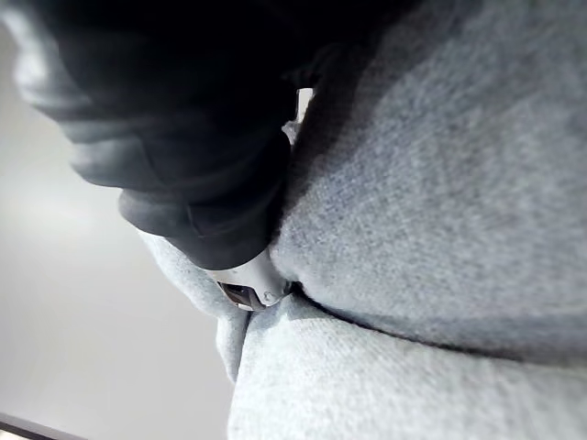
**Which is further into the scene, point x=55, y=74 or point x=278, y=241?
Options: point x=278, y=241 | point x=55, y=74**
point x=278, y=241

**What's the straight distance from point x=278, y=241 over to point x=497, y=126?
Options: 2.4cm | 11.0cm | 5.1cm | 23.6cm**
5.1cm

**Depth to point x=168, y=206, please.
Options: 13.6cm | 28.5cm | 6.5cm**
6.5cm

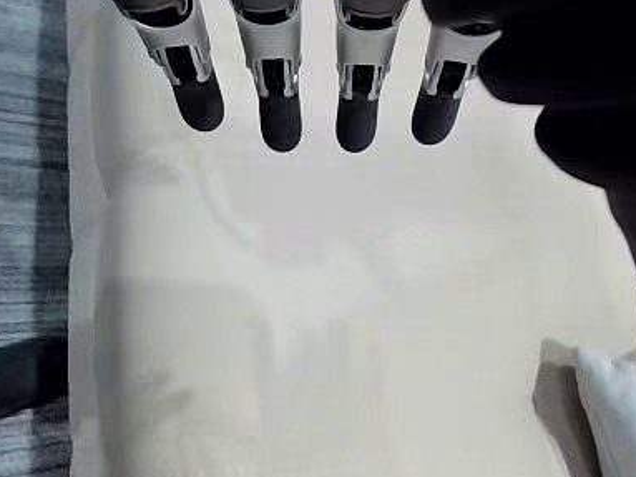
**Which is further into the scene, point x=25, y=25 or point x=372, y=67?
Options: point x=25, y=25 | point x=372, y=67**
point x=25, y=25

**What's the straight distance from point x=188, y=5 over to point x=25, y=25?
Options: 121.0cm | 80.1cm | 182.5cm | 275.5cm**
80.1cm

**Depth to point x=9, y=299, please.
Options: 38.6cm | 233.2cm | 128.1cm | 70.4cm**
70.4cm

